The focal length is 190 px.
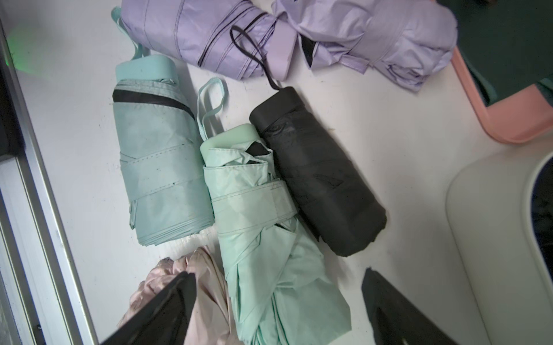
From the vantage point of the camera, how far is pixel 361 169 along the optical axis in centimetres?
21.3

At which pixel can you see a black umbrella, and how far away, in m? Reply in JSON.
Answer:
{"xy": [317, 185], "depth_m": 0.173}

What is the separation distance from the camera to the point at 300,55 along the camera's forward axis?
0.217 metres

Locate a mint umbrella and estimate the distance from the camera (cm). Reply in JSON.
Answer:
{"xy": [260, 209], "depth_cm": 15.4}

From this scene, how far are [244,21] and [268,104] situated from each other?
2.94 inches

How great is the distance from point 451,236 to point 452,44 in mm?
182

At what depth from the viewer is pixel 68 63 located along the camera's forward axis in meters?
0.200

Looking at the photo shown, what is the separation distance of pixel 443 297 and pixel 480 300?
3.2cm

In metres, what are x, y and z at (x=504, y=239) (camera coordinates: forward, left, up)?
(0.154, -0.181, -0.051)

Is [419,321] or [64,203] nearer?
[419,321]

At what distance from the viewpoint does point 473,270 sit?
0.200 meters

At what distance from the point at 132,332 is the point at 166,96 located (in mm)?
165

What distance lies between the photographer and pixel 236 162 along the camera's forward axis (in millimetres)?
158

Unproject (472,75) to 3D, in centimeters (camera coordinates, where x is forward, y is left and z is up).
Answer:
(21.7, -21.9, 9.9)

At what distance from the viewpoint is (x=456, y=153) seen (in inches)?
8.75

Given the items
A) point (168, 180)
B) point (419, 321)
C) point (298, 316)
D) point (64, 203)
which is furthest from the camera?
point (64, 203)

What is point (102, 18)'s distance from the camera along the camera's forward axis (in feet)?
0.674

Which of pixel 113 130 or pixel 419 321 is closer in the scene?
pixel 419 321

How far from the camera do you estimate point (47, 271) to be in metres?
0.184
